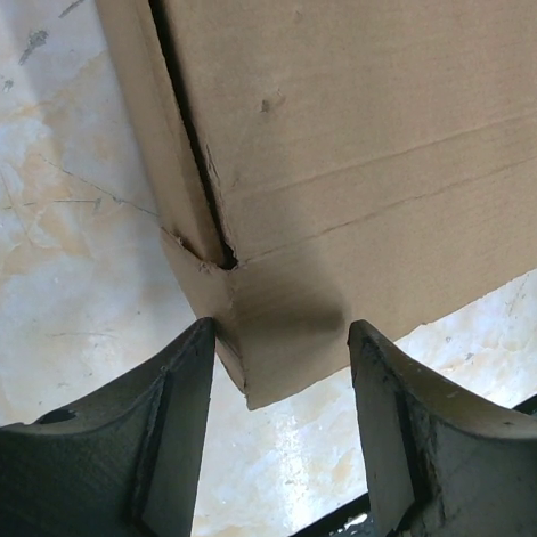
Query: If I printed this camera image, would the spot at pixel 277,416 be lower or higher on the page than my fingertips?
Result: Lower
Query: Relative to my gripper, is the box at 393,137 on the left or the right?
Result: Right
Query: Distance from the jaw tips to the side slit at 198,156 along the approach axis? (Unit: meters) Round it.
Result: About 0.02 meters
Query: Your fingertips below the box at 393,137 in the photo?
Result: Yes
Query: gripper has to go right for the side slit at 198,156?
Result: No
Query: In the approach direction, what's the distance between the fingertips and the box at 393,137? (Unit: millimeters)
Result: About 48 millimeters
